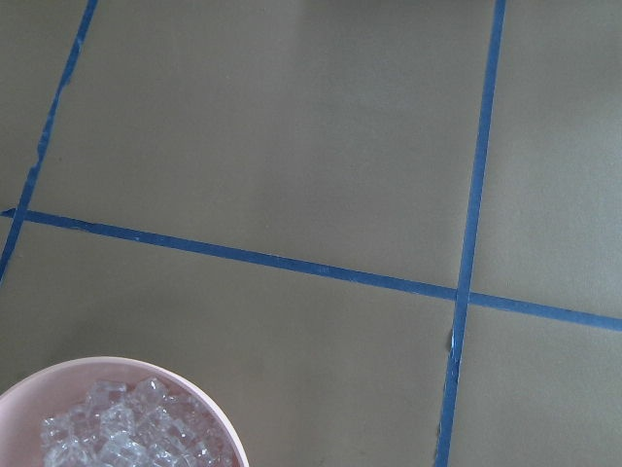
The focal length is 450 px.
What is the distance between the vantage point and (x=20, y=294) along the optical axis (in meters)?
0.40

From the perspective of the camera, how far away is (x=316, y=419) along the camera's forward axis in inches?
14.53

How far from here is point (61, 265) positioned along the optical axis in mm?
402

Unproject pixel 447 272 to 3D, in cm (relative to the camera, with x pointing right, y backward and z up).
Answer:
(11.8, -39.1, -3.6)

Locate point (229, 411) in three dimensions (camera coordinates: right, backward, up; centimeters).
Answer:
(-6.8, -37.2, -14.8)

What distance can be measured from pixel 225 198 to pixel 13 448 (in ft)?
0.81

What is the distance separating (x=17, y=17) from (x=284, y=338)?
0.42m

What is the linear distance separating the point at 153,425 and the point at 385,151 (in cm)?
29.7

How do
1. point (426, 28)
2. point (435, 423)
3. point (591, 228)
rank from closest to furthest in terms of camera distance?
point (435, 423), point (591, 228), point (426, 28)

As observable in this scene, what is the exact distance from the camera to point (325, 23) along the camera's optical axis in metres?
0.45

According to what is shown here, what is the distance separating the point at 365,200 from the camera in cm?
40.6

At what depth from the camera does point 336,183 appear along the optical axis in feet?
1.35

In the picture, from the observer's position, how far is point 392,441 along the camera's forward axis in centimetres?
36.4

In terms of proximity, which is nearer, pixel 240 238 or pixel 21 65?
pixel 240 238

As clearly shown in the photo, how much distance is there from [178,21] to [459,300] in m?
0.38

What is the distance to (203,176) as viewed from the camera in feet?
1.36

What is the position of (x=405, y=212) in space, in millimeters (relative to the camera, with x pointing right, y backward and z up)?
(84, -403, 17)

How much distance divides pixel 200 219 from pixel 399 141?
0.20 m

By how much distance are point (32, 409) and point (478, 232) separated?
1.239ft

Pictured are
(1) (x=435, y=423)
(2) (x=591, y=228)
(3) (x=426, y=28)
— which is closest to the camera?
(1) (x=435, y=423)

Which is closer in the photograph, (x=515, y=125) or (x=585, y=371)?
(x=585, y=371)

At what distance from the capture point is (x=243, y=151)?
419mm

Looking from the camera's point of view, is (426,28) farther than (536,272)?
Yes
